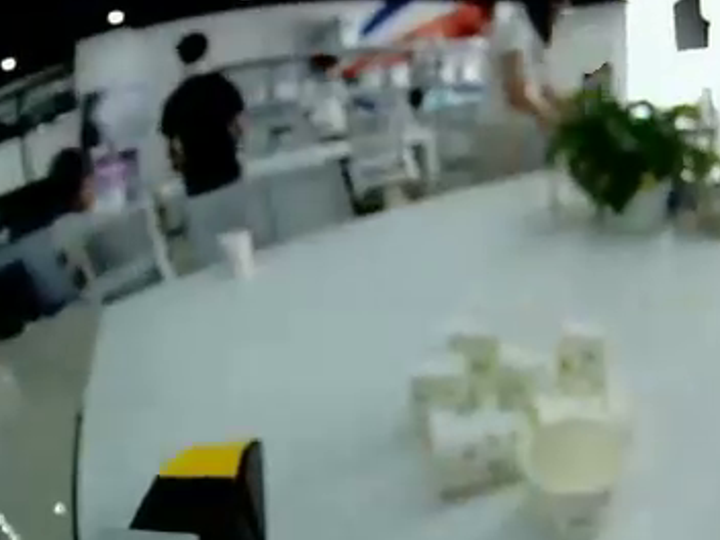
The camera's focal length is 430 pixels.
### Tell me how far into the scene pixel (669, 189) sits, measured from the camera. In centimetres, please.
approximately 72.3 cm

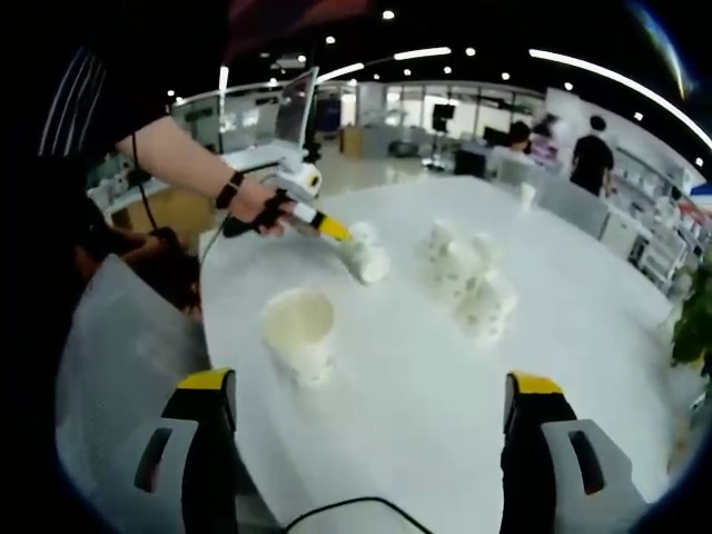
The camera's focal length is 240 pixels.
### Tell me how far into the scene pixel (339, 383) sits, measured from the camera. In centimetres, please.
approximately 23.6 cm

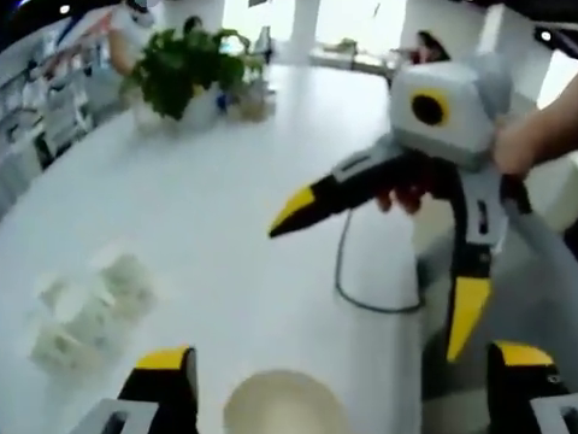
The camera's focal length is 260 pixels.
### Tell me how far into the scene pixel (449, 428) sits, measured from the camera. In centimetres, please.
approximately 15.8 cm

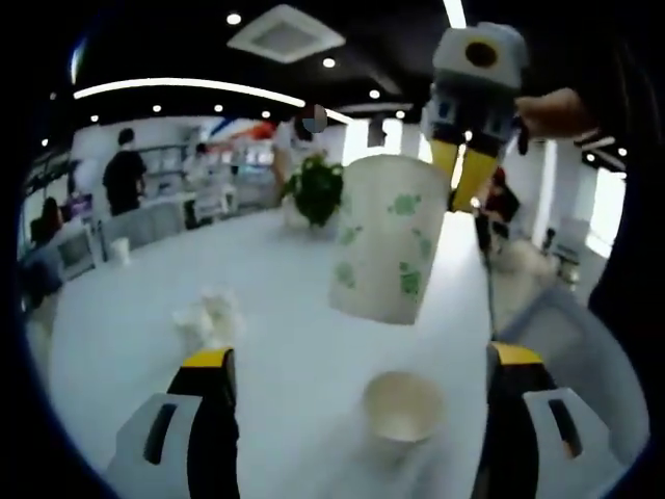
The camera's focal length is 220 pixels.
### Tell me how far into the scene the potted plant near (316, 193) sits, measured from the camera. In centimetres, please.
approximately 73.9 cm

